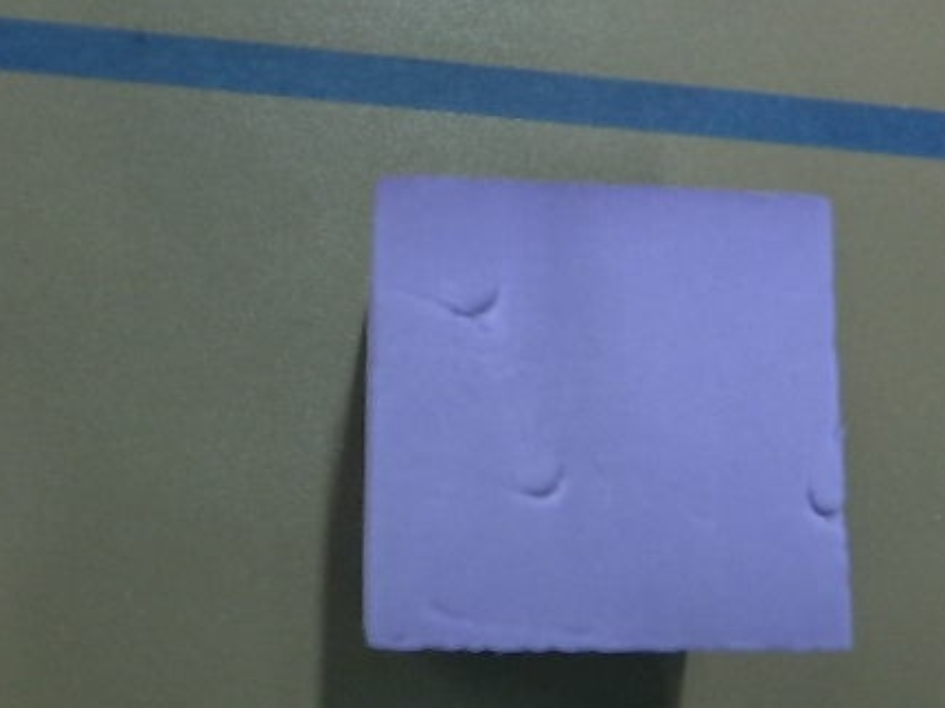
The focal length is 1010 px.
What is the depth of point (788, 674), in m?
0.19
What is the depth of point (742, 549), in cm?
12.9
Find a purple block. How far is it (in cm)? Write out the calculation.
Pixel: (604, 413)
Endpoints: (369, 414), (838, 414)
Apparent span = 838 - 369 = 469 px
Physical span ≈ 6.1 cm
Distance from the camera = focal length * physical span / apparent span = 1010 * 6.1 / 469 = 13.1 cm
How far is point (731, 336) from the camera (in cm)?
13.2
